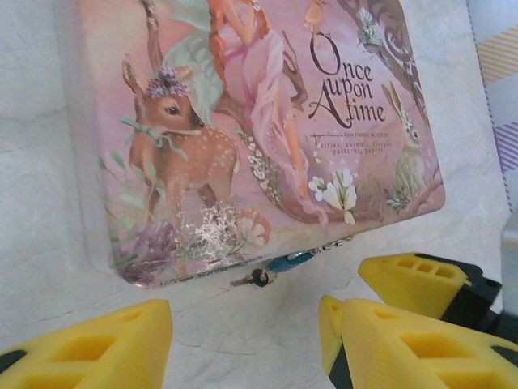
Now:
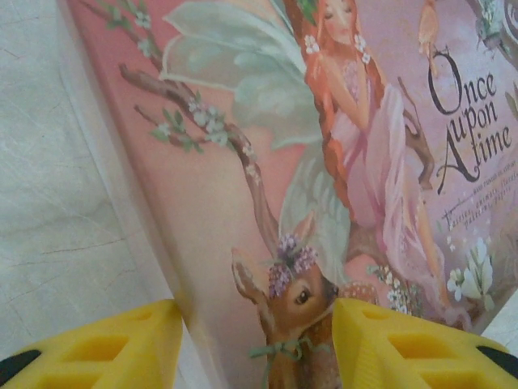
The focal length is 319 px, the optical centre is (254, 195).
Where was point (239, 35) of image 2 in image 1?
out of view
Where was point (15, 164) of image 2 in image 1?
out of view
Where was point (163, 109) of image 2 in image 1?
out of view
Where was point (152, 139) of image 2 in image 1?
out of view
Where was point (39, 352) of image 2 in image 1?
on the gripper
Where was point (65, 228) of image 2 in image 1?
out of view
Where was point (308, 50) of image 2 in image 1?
out of view
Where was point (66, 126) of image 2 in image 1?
out of view
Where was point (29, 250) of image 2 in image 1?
out of view
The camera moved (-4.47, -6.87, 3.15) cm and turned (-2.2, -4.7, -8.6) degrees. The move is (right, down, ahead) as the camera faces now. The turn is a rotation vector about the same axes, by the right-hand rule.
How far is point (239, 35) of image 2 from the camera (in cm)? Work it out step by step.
Same point in image 1: out of view, so can't triangulate
Estimated depth ≈ 8.9 cm
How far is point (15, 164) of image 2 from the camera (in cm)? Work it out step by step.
Same point in image 1: out of view, so can't triangulate
Estimated depth ≈ 12.6 cm
